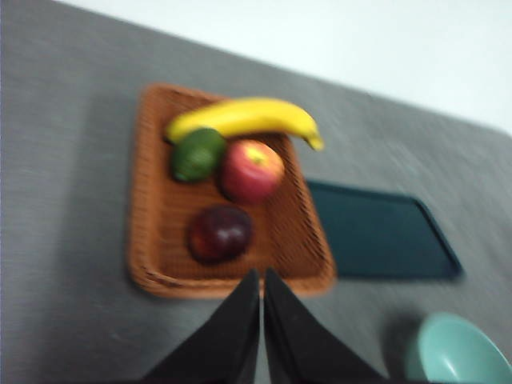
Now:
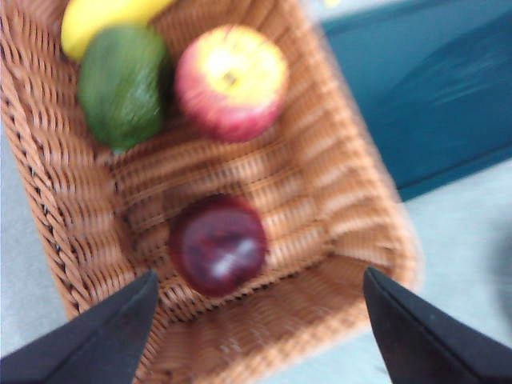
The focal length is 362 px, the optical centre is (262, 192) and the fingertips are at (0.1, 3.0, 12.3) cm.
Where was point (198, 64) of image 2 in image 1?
[243, 150]
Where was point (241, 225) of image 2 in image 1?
[239, 218]
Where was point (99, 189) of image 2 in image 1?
[161, 193]
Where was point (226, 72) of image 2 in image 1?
[256, 157]
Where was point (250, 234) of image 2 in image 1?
[243, 225]
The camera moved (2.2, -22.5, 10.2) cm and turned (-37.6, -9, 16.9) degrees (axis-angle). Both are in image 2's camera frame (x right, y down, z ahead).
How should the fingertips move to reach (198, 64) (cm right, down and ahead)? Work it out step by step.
Same point in image 1: (243, 150)
Lens distortion: small
Without the rotation = (243, 150) rotated by (37.6, 9, -16.9) degrees = (244, -154)
Disparity in y = -154 - 64 = -218 px
Pixels from centre = -154 - 192 = -346 px
Depth = (focal length × move down - pixels from centre × move ahead) / disparity = (362 × (-22.5) - (-346) × 10.2) / (-218) = (-8145 - (-3529.2)) / (-218) = -4615.8 / (-218) = 21.2 cm
Right of the camera = (x - centre x) × depth / focal length = (198 - 262) × 21.2 / 362 = -3.7 cm
Down from the camera = (y - centre y) × depth / focal length = (64 - 192) × 21.2 / 362 = -7.5 cm
Offset = (right, down, depth) - fingertips = (-3.7, -7.5, 21.2) - (0.1, 3.0, 12.3) = (-3.8, -10.5, 8.9) cm
Is that point where the fingertips would close? no
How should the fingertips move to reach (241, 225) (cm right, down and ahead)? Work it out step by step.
Same point in image 1: (239, 218)
Lens distortion: small
Without the rotation = (239, 218) rotated by (37.6, 9, -16.9) degrees = (268, -46)
Disparity in y = -46 - 225 = -271 px
Pixels from centre = -46 - 192 = -238 px
Depth = (focal length × move down - pixels from centre × move ahead) / disparity = (362 × (-22.5) - (-238) × 10.2) / (-271) = (-8145 - (-2427.6)) / (-271) = -5717.4 / (-271) = 21.1 cm
Right of the camera = (x - centre x) × depth / focal length = (241 - 262) × 21.1 / 362 = -1.2 cm
Down from the camera = (y - centre y) × depth / focal length = (225 - 192) × 21.1 / 362 = 1.9 cm
Offset = (right, down, depth) - fingertips = (-1.2, 1.9, 21.1) - (0.1, 3.0, 12.3) = (-1.3, -1.1, 8.8) cm
Is that point where the fingertips would close? no
